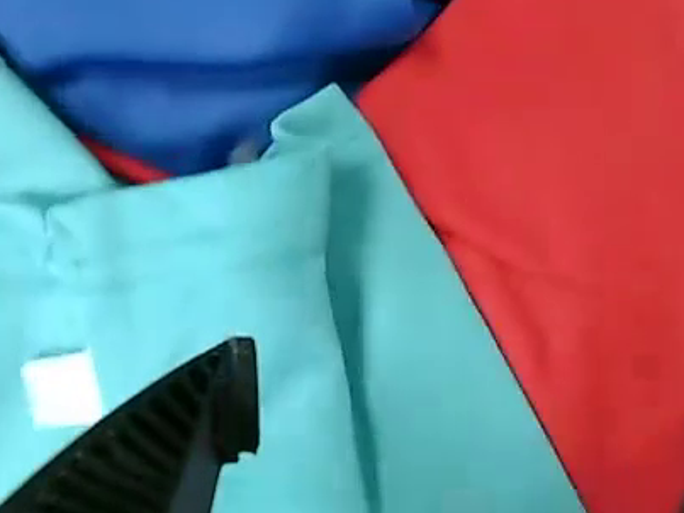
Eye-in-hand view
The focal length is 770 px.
Question: whether point [19, 262] is farther from the viewer than point [421, 315]
(yes/no)
Answer: No.

Question: What's the camera's distance to point [606, 391]?
Answer: I'd estimate 21.4 cm.

Question: How far back from the lens is point [508, 16]?
Answer: Roughly 19.8 cm.

Question: Please report the distance between the lens and point [594, 242].
Answer: The camera is 20.6 cm from point [594, 242].

Question: Please report the distance between the lens and point [43, 223].
Answer: It's about 16.2 cm away.

Question: Could you estimate how far point [345, 226] is from the camera?
Answer: It's roughly 19.8 cm from the lens.

